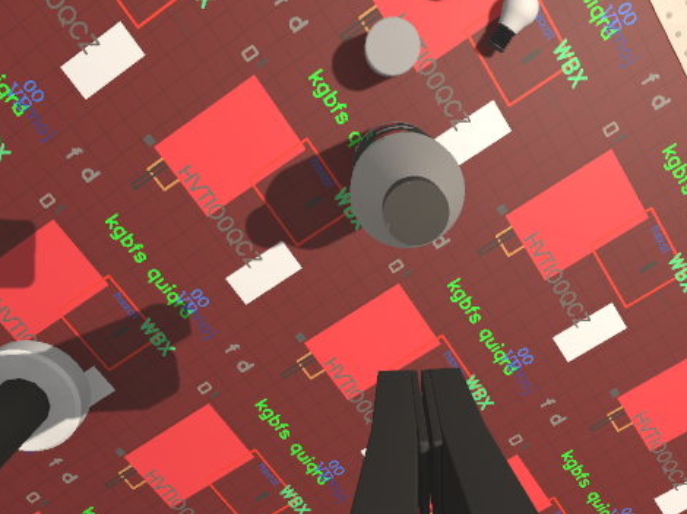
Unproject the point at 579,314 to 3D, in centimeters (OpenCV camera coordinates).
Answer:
(18.9, 4.6, 46.1)

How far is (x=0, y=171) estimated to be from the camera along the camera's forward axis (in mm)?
444

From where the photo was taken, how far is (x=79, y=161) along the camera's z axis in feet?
1.443

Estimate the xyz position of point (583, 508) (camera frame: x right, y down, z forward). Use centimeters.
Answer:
(21.4, 22.4, 51.1)

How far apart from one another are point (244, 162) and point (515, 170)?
0.655ft

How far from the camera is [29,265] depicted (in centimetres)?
46.3

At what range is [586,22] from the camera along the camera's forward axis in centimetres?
40.1

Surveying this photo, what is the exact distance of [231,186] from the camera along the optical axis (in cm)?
44.1

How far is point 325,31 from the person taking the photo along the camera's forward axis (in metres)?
0.409

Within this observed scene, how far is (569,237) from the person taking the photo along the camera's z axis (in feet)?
1.455

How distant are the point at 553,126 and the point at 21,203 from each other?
396 mm

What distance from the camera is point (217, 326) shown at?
0.473 metres

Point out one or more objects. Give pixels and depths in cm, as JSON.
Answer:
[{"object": "bulb", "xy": [513, 18], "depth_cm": 38.3}, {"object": "bottle", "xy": [411, 196], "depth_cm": 26.2}, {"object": "cylinder", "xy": [392, 47], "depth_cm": 36.8}]
